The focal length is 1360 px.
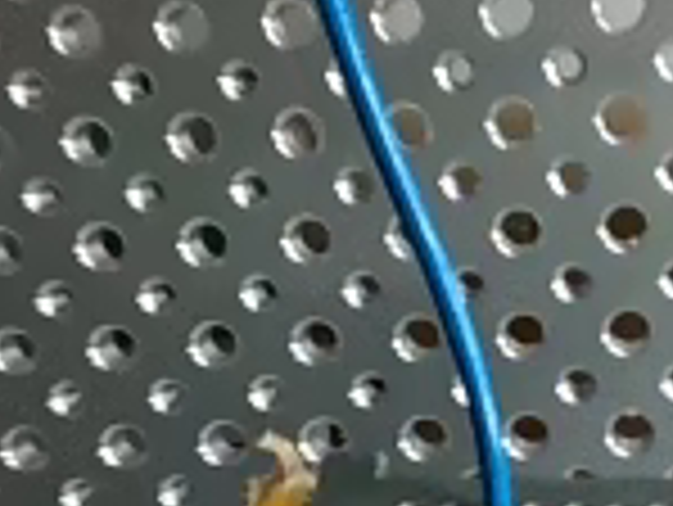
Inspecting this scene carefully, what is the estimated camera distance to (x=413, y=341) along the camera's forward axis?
0.861 ft

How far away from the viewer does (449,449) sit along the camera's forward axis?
0.260m

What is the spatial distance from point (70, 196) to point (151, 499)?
0.200 feet

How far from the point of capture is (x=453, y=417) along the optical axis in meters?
0.258

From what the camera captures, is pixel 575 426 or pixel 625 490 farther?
pixel 575 426

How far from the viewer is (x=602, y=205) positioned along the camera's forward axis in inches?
9.70

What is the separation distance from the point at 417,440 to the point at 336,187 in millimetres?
52

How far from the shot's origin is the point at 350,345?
0.261 metres

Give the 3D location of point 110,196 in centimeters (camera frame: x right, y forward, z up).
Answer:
(-4.2, 26.5, 1.0)

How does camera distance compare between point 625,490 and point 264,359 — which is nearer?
point 625,490

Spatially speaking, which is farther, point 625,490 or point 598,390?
point 598,390

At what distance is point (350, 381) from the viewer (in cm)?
26.2

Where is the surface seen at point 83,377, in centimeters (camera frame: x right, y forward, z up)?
(-4.9, 27.3, -2.4)

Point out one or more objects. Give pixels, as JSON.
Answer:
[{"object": "blue cable", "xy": [390, 178]}]

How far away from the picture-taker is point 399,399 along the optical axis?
26.0 centimetres

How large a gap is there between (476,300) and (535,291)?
0.037 feet

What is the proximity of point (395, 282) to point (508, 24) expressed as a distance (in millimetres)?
52

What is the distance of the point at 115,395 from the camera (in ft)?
0.892
